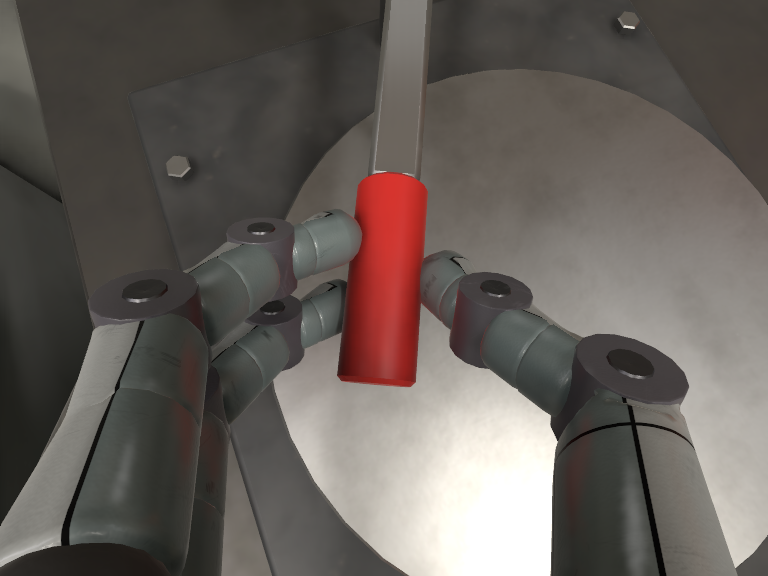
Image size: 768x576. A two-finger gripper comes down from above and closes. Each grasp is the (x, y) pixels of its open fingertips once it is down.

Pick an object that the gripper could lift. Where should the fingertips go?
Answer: [[602, 13], [647, 39]]

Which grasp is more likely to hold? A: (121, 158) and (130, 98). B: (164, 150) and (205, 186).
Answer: B

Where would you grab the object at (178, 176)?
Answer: [[155, 189], [207, 153]]

